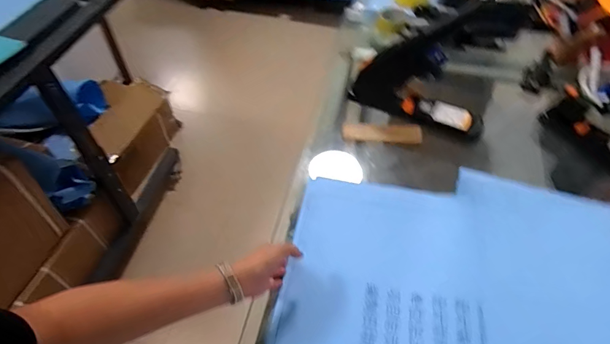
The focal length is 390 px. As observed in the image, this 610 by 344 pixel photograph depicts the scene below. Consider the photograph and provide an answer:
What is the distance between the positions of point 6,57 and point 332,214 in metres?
1.003

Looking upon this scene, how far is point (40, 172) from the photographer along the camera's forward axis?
135.8 cm

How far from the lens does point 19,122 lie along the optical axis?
180.8 centimetres

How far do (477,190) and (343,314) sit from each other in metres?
0.371

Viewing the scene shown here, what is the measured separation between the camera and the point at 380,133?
2.974 ft

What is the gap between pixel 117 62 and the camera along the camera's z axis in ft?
7.110

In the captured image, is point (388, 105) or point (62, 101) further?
point (62, 101)

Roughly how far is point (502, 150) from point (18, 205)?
2.010 meters

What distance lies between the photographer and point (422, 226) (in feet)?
2.413

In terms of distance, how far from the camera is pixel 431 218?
0.747 m

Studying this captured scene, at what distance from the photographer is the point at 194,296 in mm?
502

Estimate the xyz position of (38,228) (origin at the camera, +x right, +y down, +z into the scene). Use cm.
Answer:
(-85.8, 18.1, 126.1)

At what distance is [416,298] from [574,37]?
85.3 centimetres

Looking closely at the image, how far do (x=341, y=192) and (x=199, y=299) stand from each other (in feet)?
1.160

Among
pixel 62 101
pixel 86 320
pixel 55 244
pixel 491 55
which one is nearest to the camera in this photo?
pixel 86 320

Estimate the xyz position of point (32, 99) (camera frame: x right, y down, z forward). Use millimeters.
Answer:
(-1118, -299, 1609)

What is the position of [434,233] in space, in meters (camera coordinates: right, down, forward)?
(0.241, 0.114, 0.731)

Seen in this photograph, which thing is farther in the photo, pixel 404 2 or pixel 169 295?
pixel 404 2

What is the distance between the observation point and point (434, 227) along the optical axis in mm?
735

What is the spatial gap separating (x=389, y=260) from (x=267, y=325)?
238 mm

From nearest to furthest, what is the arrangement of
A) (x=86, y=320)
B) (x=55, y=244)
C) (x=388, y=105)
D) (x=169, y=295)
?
(x=86, y=320) < (x=169, y=295) < (x=388, y=105) < (x=55, y=244)

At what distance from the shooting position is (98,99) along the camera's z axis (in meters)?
2.034

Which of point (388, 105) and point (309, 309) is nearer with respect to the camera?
point (309, 309)
